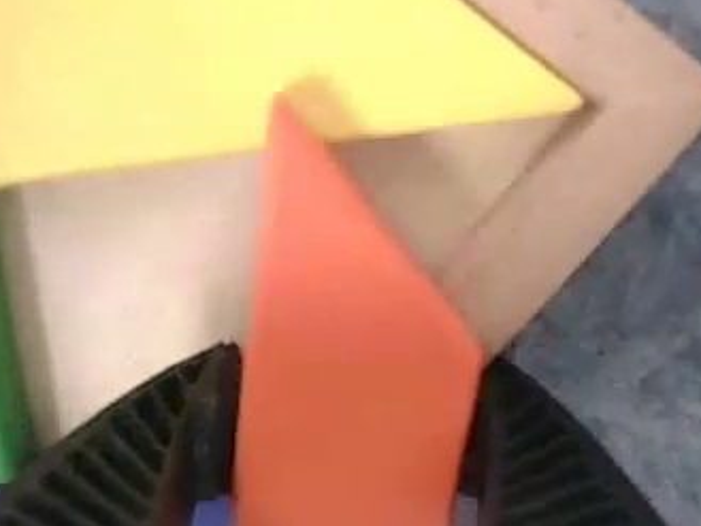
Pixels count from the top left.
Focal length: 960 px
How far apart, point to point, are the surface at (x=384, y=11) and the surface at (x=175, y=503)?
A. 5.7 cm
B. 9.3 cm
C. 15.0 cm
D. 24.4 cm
A
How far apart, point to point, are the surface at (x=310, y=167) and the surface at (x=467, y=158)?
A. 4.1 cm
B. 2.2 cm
B
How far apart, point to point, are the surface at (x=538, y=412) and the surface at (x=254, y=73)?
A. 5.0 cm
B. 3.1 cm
A
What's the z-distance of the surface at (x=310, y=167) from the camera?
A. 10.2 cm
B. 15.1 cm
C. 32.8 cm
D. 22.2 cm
A
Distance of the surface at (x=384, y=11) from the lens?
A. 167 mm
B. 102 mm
B
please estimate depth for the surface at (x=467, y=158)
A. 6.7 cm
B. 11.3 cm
B
